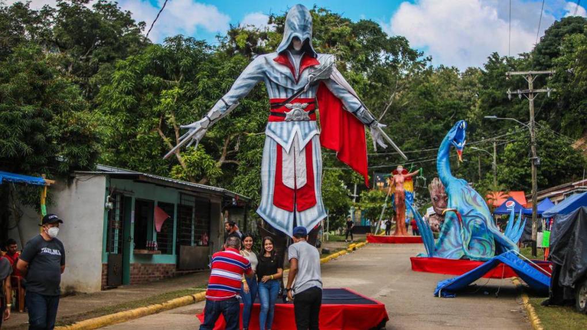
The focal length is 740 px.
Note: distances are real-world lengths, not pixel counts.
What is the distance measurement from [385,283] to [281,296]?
7.43 m

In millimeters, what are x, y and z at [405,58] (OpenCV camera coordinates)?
(7405, -7025, 48688)

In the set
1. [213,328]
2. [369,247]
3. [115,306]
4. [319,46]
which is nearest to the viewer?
[213,328]

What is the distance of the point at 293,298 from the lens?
8625 millimetres

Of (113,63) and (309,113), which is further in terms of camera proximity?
(113,63)

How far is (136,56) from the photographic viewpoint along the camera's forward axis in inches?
929

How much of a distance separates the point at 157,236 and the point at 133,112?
4789 millimetres

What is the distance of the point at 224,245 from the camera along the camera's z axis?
934 cm

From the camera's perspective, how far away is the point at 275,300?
10.7 metres

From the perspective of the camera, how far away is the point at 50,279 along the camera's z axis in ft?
27.5

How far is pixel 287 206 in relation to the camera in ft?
36.4

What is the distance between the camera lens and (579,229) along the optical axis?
12.9m

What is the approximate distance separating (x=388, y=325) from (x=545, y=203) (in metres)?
22.7

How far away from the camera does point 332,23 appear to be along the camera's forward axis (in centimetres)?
3800

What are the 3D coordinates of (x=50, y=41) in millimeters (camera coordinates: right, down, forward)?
(-12731, -6479, 38625)

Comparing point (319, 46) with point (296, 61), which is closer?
point (296, 61)

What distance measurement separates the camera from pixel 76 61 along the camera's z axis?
3694cm

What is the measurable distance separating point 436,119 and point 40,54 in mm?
43590

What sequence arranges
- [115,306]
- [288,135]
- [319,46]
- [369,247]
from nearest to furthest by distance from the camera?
[288,135] < [115,306] < [319,46] < [369,247]

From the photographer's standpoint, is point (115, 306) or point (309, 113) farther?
point (115, 306)

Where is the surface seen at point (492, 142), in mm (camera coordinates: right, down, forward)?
(14336, -1598, 53062)

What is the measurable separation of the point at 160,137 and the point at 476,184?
110ft

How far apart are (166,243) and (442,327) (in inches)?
447
